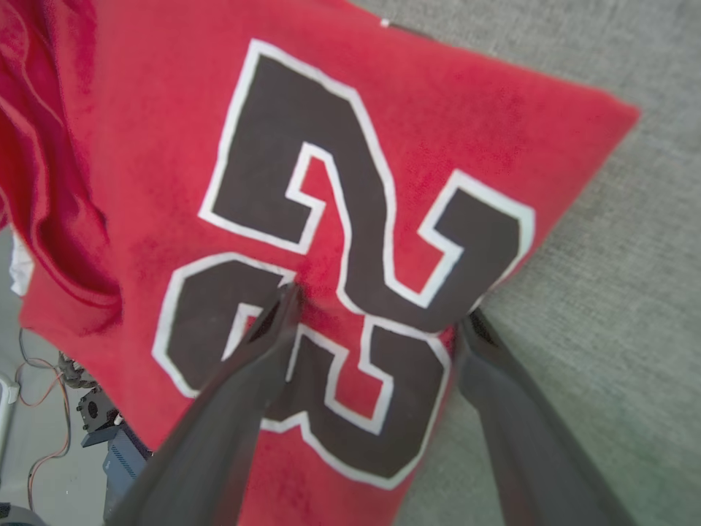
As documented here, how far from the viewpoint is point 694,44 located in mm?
64

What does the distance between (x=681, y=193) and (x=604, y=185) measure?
14 mm

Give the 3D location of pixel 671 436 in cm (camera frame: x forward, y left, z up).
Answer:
(7.2, -6.8, -3.7)

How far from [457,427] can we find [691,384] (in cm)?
5.2

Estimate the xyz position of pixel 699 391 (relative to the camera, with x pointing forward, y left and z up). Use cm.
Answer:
(6.9, -7.1, -2.6)

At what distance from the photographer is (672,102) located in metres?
0.067

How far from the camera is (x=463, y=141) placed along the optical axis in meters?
0.077

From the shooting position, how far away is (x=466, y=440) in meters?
0.095

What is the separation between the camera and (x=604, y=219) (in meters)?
0.074

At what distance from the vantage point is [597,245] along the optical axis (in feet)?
0.245

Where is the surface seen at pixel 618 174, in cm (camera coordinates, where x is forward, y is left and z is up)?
(7.2, -5.5, 1.8)

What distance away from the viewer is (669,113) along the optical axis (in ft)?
0.220

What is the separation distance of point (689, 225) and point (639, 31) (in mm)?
40

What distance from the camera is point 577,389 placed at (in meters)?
0.079

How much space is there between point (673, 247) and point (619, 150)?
0.022 metres

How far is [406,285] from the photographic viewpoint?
8.8cm

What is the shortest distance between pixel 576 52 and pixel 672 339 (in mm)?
63
